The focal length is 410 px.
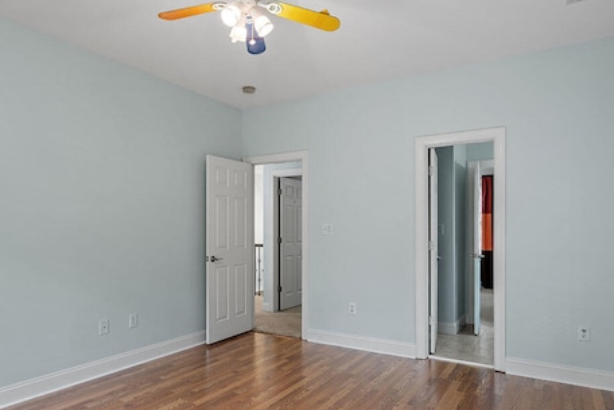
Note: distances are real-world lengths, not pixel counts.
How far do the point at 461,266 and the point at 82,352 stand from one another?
4.41 meters

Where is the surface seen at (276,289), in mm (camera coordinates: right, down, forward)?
(-474, 1330, 6294)

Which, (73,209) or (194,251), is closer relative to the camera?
(73,209)

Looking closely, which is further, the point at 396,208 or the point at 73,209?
the point at 396,208

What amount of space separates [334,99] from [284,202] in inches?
93.5

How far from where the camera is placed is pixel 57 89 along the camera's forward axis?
3289 millimetres

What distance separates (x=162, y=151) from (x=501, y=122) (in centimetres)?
321

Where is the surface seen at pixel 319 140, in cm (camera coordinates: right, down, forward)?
(14, -70, 461)

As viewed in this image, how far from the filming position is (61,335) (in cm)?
317

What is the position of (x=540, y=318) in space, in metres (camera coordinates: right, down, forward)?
(1.96, 0.96, 3.36)

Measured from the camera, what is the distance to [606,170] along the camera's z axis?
3203mm

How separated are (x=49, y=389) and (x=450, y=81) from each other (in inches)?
169

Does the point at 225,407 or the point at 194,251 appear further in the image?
the point at 194,251

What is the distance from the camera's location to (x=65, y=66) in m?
3.36

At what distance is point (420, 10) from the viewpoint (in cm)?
289

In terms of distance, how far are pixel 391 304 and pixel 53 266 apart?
3.03 metres

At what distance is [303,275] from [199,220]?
52.0 inches

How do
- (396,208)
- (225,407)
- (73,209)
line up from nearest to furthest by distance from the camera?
1. (225,407)
2. (73,209)
3. (396,208)

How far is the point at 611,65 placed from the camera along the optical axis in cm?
325

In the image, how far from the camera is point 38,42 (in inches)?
125

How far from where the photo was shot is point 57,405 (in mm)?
2829

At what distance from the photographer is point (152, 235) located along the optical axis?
156 inches

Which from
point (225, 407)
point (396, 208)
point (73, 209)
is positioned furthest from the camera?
point (396, 208)
